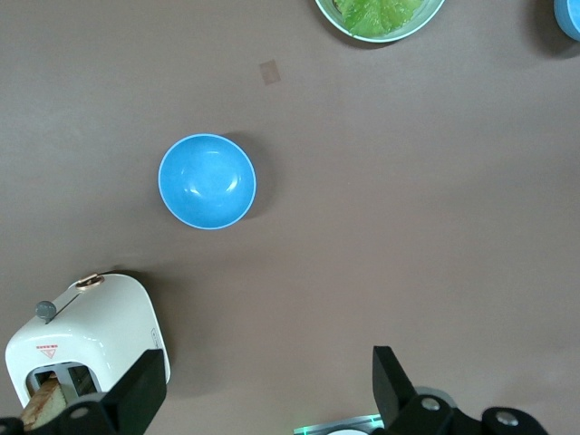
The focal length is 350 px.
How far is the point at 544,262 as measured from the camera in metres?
0.603

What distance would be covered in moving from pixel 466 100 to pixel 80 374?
659 mm

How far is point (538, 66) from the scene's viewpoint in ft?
1.687

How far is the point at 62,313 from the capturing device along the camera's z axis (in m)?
0.450

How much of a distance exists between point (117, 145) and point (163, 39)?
164 mm

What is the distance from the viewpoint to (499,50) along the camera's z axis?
50.5 centimetres

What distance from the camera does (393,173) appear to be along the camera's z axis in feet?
1.795

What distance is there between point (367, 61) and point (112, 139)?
0.387 meters

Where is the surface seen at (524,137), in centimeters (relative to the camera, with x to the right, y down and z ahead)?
(36.0, -13.1, 54.2)

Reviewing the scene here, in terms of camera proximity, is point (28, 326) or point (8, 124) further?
point (8, 124)

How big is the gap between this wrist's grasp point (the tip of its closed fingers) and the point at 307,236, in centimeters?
40.8

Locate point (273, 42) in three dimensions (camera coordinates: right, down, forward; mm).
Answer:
(-27, -250, 487)

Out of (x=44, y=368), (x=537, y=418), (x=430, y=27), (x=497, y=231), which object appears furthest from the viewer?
(x=537, y=418)

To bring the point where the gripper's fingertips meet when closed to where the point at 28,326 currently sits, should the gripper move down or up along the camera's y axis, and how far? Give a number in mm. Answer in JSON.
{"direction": "down", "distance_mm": 68}

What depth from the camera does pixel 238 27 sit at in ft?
1.575

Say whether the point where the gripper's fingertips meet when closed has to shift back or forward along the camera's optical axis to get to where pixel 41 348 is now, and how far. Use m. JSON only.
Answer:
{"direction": "forward", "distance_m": 0.254}

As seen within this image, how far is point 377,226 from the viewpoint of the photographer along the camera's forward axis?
570mm

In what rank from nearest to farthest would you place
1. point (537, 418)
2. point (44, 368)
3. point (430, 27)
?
point (44, 368) → point (430, 27) → point (537, 418)

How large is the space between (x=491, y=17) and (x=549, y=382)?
66.5cm

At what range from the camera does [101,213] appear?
542mm

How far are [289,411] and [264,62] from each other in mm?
611

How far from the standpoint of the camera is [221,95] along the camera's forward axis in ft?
1.654

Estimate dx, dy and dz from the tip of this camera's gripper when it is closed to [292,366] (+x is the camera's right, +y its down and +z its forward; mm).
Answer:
(9, 201, 471)

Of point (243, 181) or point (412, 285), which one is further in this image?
point (412, 285)

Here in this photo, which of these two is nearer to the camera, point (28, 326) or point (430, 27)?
point (28, 326)

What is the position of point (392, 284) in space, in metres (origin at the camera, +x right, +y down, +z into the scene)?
(0.171, 0.107, 0.600)

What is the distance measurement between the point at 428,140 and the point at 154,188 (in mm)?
425
